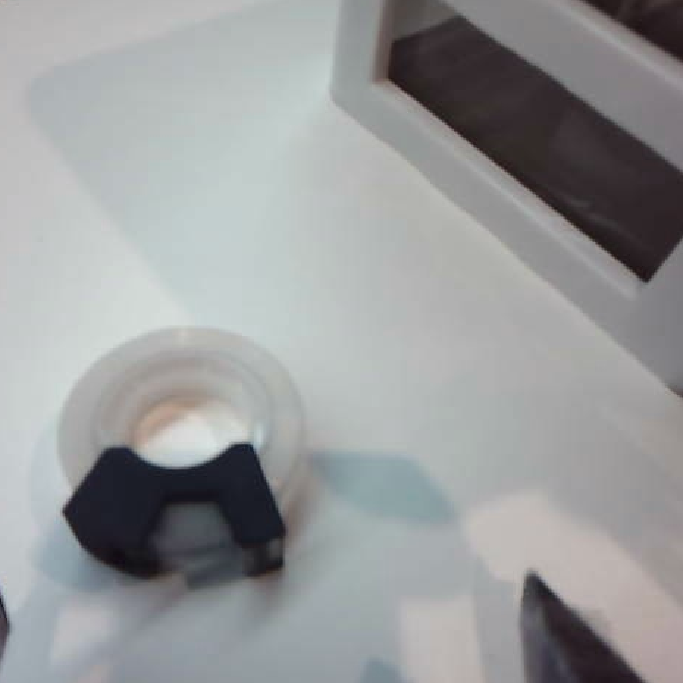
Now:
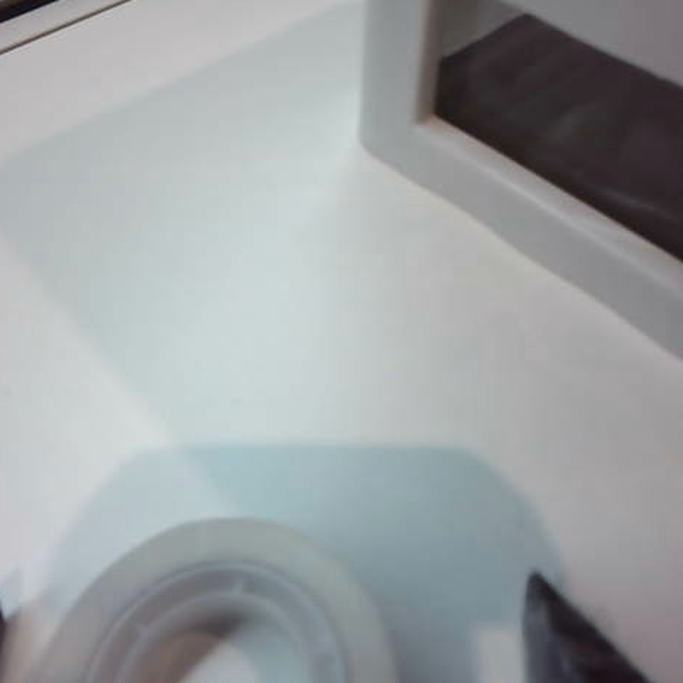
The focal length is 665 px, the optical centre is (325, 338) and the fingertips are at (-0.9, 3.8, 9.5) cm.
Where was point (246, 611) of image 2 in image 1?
[209, 388]
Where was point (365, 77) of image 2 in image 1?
[337, 42]
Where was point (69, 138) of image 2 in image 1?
[89, 65]
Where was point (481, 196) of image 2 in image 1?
[416, 145]
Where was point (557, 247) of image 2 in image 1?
[467, 189]
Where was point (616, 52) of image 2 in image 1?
[519, 53]
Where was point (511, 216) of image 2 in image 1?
[437, 163]
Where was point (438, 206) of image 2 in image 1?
[385, 151]
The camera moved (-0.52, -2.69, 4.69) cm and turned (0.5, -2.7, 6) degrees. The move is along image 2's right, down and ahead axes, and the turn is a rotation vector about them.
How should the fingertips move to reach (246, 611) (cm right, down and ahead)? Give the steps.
Same point in image 1: (209, 388)
Lens distortion: small
Without the rotation = (209, 388) rotated by (-0.5, 2.7, -6) degrees = (247, 404)
Parallax in y = 404 - 611 = -207 px
Pixels from centre = 404 - 338 = 66 px
Depth = (focal length * move down - pixels from centre * move ahead) / parallax = (665 * (-2.69) - 66 * 4.69) / (-207) = (-1788.85 - 309.54) / (-207) = -2098.39 / (-207) = 10.1 cm
Right of the camera = (x - centre x) * depth / focal length = (246 - 325) * 10.1 / 665 = -1.2 cm
Down from the camera = (y - centre y) * depth / focal length = (611 - 338) * 10.1 / 665 = 4.1 cm
Offset = (right, down, depth) - fingertips = (-1.2, 4.1, 10.1) - (-0.9, 3.8, 9.5) = (-0.3, 0.3, 0.6) cm
If I closed now, would that point be between the fingertips? yes
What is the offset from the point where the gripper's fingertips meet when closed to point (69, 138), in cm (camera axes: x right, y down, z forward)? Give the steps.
Same point in image 1: (89, 65)
Lens distortion: small
Without the rotation = (89, 65) rotated by (-0.5, 2.7, -6) degrees = (98, 100)
Parallax in y = 100 - 138 = -38 px
Pixels from centre = 100 - 338 = -238 px
Depth = (focal length * move down - pixels from centre * move ahead) / parallax = (665 * (-2.69) - (-238) * 4.69) / (-38) = (-1788.85 - (-1116.22)) / (-38) = -672.63 / (-38) = 17.7 cm
Right of the camera = (x - centre x) * depth / focal length = (69 - 325) * 17.7 / 665 = -6.8 cm
Down from the camera = (y - centre y) * depth / focal length = (138 - 338) * 17.7 / 665 = -5.3 cm
Offset = (right, down, depth) - fingertips = (-6.8, -5.3, 17.7) - (-0.9, 3.8, 9.5) = (-5.9, -9.1, 8.2) cm
If I closed now, would that point be between the fingertips? no
